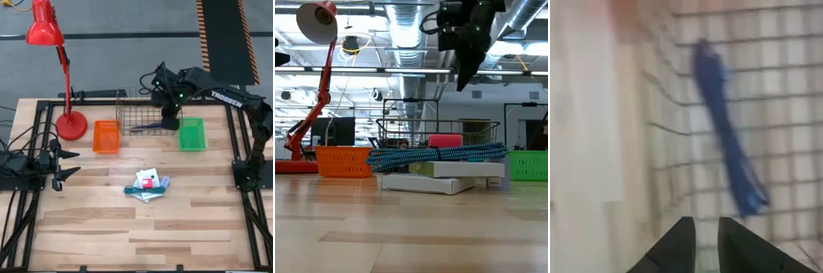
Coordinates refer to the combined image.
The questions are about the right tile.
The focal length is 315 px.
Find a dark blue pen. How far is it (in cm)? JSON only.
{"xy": [726, 141], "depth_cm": 30.6}
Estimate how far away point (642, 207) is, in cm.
30.6
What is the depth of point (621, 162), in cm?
30.3
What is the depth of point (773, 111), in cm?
30.7
